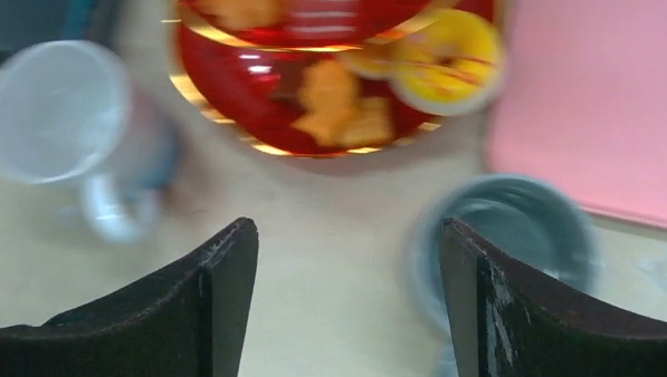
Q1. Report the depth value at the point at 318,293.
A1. Approximately 0.328 metres

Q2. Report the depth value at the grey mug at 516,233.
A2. Approximately 0.314 metres

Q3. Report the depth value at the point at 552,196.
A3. Approximately 0.294 metres

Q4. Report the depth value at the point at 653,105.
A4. Approximately 0.323 metres

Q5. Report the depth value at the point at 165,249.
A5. Approximately 0.348 metres

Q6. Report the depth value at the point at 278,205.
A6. Approximately 0.345 metres

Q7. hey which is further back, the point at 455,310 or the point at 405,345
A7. The point at 405,345

